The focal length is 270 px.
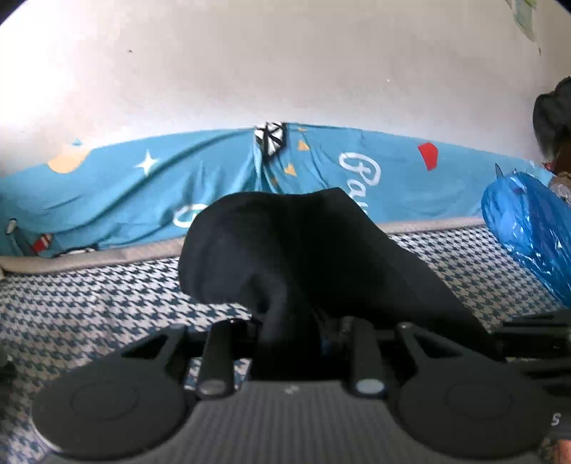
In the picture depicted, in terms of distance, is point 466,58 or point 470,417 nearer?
point 470,417

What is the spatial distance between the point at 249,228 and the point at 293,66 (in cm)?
44.5

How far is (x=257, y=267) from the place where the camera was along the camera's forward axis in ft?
0.349

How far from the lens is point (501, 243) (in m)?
0.435

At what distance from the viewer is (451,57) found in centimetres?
45.0

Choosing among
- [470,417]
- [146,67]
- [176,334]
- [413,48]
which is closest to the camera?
[470,417]

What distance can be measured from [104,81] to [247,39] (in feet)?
0.920

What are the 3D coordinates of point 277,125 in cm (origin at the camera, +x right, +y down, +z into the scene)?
(-2.3, -20.2, 41.7)

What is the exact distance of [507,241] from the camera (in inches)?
16.15

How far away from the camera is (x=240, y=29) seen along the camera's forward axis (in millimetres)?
353

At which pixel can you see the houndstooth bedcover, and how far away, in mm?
(106,303), 289 mm

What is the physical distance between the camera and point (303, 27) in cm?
37.5

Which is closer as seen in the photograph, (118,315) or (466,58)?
(118,315)

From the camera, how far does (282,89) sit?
436mm

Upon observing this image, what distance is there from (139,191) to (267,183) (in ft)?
0.688

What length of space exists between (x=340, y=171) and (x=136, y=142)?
1.163 ft

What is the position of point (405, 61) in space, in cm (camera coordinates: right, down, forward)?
(25.4, -40.9, 44.5)

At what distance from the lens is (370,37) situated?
0.405 m

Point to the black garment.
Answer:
[303, 250]
